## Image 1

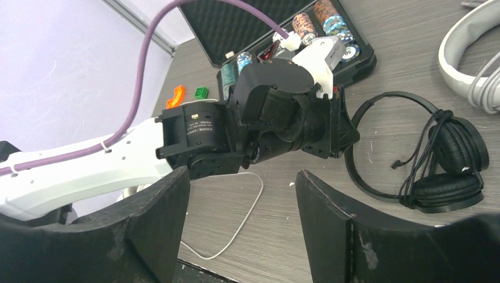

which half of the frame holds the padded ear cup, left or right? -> right
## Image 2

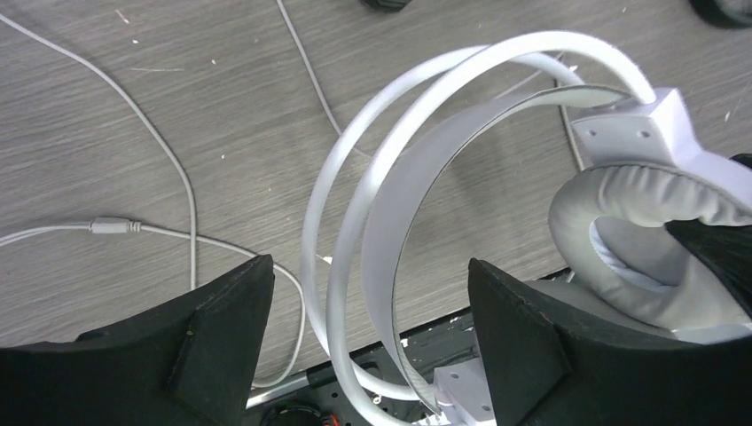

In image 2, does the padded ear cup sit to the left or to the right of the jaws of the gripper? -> right
